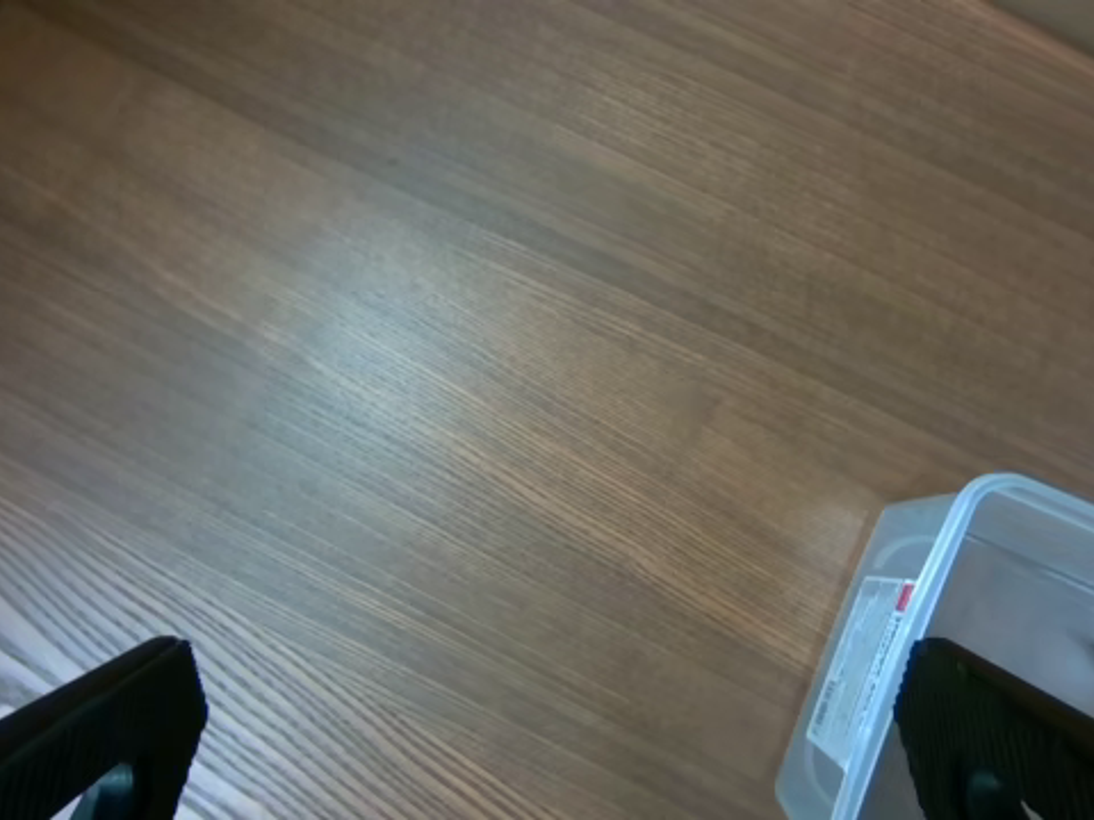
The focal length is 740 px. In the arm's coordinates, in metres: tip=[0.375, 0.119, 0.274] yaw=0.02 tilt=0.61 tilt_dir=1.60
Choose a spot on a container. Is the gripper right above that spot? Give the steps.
Container: at (1008, 570)
Going straight down, the gripper lands at: (558, 562)
Gap right in the image ≈ 0.232 m
Gap up in the image ≈ -0.004 m
Image right, in the arm's axes = (cos(yaw), sin(yaw)) = (cos(0.02), sin(0.02)) = (1.000, 0.020)
Image up, in the arm's axes = (-sin(yaw), cos(yaw)) = (-0.020, 1.000)
Move = gap right × image right + gap up × image up = 0.232 × (1.000, 0.020) + (-0.004) × (-0.020, 1.000) = (0.232, 0.001) m
New position = tip + move = (0.375, 0.119) + (0.232, 0.001) = (0.607, 0.120) m
Distance to move = √(0.232² + 0.001²) = 0.232 m
Lined up (within 0.02 m)? 0.232 ≥ 0.02, so no
